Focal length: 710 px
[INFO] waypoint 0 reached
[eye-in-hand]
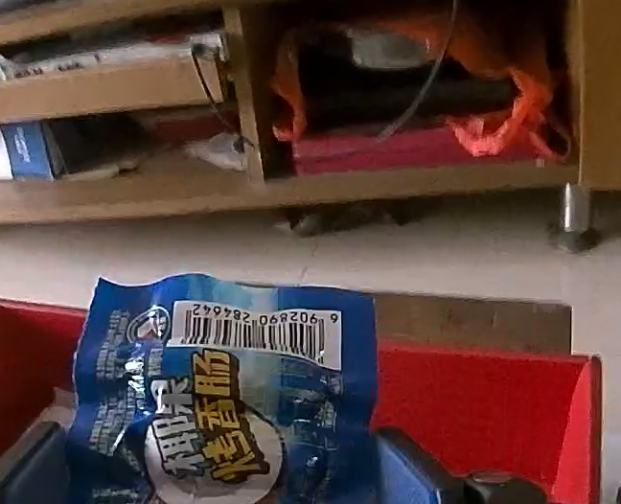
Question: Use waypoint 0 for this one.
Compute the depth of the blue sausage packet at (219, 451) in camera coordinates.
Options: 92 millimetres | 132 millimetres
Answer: 132 millimetres

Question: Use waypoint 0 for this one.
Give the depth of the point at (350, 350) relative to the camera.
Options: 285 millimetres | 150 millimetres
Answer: 150 millimetres

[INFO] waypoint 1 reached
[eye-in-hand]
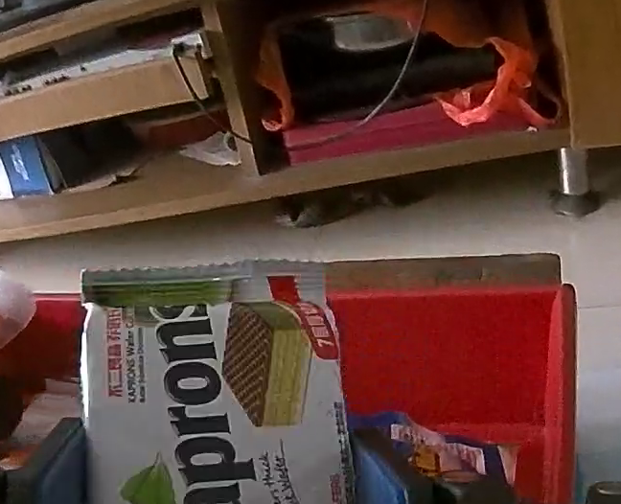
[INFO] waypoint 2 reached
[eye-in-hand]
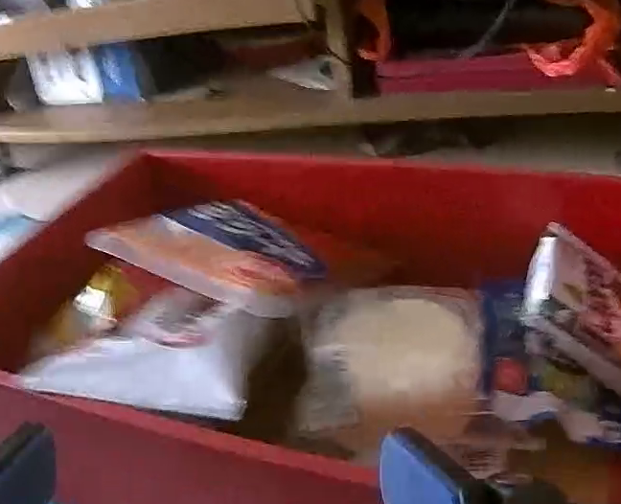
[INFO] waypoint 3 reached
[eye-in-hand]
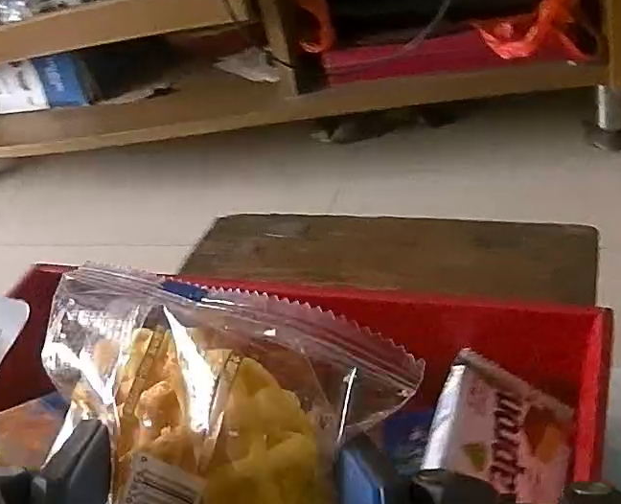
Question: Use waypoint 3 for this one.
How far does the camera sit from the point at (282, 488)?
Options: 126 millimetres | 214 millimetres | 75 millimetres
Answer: 126 millimetres

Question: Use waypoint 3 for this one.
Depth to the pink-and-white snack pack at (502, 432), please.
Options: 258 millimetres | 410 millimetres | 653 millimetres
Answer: 258 millimetres

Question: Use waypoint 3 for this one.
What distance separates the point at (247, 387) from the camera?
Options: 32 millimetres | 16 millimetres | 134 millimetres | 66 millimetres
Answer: 134 millimetres

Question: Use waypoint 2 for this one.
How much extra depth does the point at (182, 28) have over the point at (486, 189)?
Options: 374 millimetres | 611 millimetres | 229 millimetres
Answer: 611 millimetres

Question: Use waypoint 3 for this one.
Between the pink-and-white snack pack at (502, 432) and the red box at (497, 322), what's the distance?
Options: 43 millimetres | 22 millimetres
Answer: 43 millimetres

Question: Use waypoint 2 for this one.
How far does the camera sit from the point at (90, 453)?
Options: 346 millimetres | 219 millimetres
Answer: 219 millimetres

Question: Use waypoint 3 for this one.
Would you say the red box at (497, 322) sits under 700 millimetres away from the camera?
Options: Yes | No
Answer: Yes

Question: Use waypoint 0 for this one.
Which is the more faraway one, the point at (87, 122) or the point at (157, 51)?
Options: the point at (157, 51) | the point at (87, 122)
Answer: the point at (87, 122)

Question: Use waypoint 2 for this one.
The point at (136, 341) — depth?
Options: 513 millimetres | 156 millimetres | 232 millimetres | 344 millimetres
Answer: 232 millimetres

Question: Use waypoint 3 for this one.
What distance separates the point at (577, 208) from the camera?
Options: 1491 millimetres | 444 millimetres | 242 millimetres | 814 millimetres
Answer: 814 millimetres

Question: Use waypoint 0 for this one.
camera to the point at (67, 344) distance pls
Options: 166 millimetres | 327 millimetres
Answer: 327 millimetres

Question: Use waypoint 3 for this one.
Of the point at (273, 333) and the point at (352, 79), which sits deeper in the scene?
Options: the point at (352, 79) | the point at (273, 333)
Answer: the point at (352, 79)

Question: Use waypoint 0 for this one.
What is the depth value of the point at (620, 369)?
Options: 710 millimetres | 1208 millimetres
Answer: 710 millimetres

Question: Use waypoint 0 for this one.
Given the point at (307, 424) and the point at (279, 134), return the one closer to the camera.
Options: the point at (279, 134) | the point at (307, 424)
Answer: the point at (307, 424)

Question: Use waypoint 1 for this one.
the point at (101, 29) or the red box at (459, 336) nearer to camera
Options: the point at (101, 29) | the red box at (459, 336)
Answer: the red box at (459, 336)

